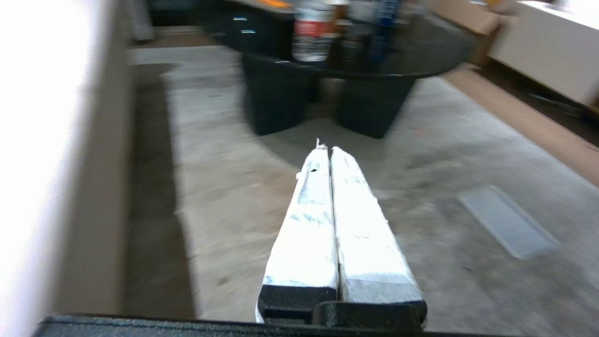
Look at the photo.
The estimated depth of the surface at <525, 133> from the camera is 5 ft.
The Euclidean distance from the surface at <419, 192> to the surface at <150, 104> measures 4 ft.
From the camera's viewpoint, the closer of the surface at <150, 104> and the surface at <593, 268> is the surface at <593, 268>.
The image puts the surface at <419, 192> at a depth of 4 ft.
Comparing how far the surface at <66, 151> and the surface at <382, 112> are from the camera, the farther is the surface at <382, 112>.
